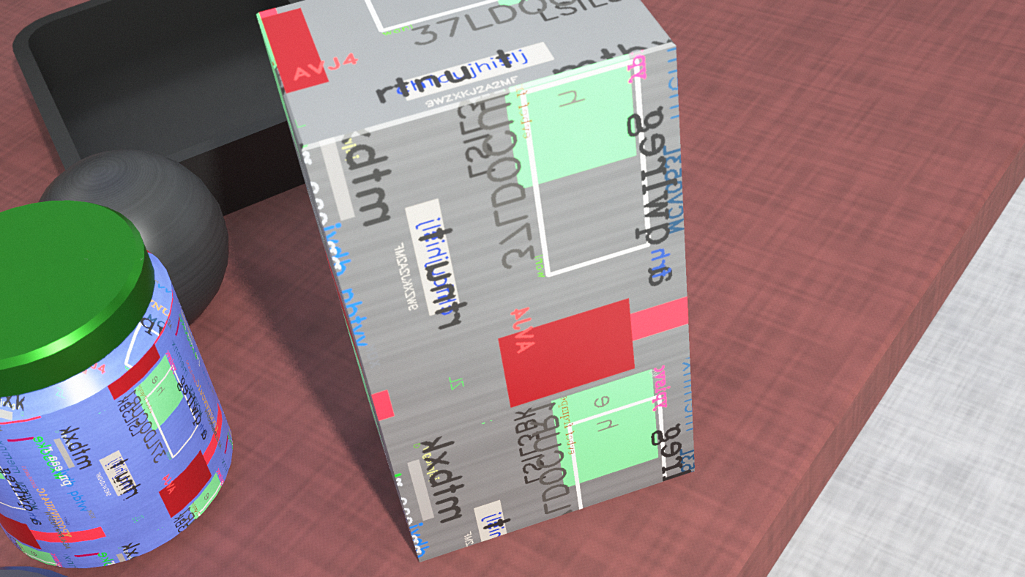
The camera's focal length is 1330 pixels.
The spot at 321,94 — depth? Report lengths in m. Just the number.
Answer:
0.334
how much further is the spot at 335,572 than the box @ 500,245 from the cam
Report lengths in m. Just the number.
Answer:
0.078
Estimate the camera's range to the spot at 501,452. Report lengths in m. Just the number.
Answer:
0.409
Is the spot at 461,203 more in the foreground than the spot at 34,243? Return a boolean.
Answer:
True
